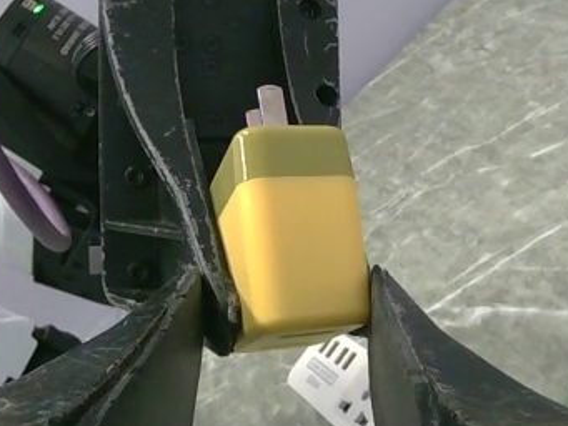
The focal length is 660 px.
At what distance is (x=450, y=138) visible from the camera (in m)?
0.548

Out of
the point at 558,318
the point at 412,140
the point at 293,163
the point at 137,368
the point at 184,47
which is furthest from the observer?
the point at 412,140

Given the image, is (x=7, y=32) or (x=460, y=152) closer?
(x=7, y=32)

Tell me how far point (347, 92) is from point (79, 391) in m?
0.732

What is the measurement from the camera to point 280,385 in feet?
1.645

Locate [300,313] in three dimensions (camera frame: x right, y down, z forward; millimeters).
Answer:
(3, 21, 134)

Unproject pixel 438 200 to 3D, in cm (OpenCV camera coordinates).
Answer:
(12.0, -1.0, 50.4)

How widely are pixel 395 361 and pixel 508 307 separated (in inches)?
12.56

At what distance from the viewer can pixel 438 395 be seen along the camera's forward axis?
0.259 feet

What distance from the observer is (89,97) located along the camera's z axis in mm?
286

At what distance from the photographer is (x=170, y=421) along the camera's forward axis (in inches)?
4.17

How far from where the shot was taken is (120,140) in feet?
0.660

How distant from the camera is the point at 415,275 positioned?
0.468 metres

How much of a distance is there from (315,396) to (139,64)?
0.927 ft

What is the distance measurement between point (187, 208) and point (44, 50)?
0.163m

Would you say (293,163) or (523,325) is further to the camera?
(523,325)

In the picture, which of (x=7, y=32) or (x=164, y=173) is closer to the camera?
(x=164, y=173)

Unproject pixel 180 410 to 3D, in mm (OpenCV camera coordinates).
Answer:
(-18, 34, 114)

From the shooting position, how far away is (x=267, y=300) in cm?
13.4

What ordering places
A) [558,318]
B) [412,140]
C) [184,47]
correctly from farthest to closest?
[412,140] → [558,318] → [184,47]

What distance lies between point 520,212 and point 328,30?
10.55 inches

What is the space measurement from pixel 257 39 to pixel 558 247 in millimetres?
264

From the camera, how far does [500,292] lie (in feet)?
1.309
